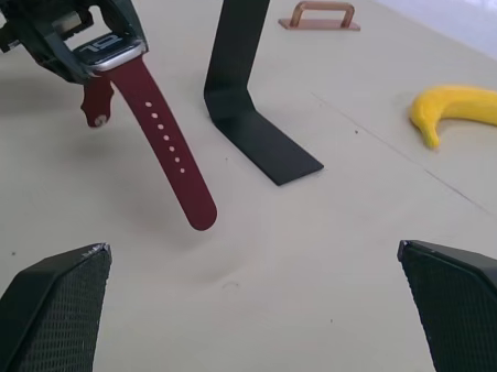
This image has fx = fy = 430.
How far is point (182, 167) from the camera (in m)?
0.263
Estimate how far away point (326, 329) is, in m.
0.256
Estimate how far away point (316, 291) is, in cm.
27.7
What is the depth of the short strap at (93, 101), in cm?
31.9
